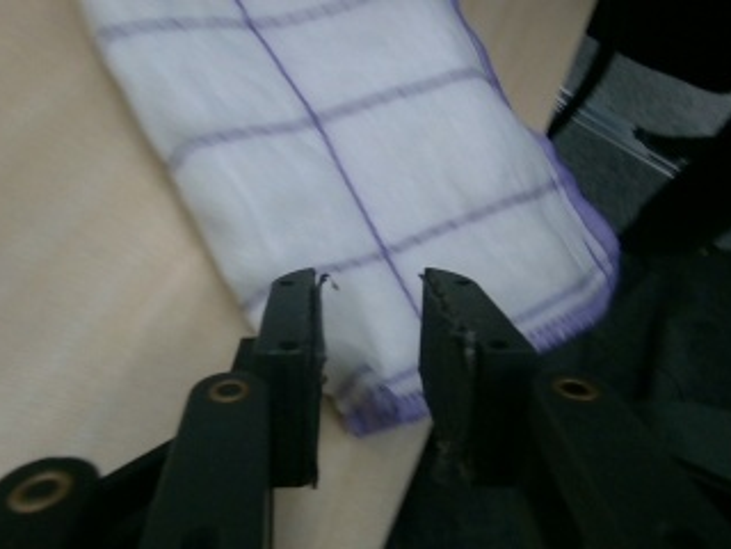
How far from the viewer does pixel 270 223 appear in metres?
0.144

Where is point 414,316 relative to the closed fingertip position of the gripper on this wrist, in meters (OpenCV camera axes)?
(0.012, 0.004, 0.023)

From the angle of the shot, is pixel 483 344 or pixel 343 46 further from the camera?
pixel 343 46

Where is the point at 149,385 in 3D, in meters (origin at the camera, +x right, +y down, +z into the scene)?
(-0.052, 0.027, 0.115)

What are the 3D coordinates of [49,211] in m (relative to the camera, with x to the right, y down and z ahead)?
(-0.083, -0.016, 0.124)

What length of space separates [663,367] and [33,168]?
0.983 feet

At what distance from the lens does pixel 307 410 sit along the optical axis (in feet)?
0.238

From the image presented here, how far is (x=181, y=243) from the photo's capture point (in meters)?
0.132

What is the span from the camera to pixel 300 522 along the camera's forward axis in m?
0.115

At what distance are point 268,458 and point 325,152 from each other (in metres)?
0.120

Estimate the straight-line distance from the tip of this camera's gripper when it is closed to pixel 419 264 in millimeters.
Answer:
41

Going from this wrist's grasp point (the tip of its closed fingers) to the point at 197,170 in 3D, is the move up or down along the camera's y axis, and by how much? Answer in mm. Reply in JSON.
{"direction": "up", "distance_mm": 38}

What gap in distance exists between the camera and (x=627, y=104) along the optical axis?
130.3cm

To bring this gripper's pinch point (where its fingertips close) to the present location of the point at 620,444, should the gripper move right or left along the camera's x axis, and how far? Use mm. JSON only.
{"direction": "right", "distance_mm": 29}

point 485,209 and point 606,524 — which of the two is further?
point 485,209

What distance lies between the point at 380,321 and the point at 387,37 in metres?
0.121

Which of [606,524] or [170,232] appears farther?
[170,232]

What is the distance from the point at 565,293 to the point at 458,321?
9.6 centimetres

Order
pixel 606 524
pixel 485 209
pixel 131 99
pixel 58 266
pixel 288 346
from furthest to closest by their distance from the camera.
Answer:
1. pixel 485 209
2. pixel 131 99
3. pixel 58 266
4. pixel 288 346
5. pixel 606 524

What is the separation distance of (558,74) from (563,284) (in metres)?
0.105

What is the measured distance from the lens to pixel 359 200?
156mm

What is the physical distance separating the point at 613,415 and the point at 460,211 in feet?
0.351

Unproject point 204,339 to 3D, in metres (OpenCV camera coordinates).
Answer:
(-0.041, 0.017, 0.124)

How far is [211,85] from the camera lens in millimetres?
157

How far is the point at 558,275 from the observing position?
168mm

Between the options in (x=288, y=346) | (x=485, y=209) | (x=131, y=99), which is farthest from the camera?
(x=485, y=209)

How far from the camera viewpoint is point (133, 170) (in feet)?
0.447
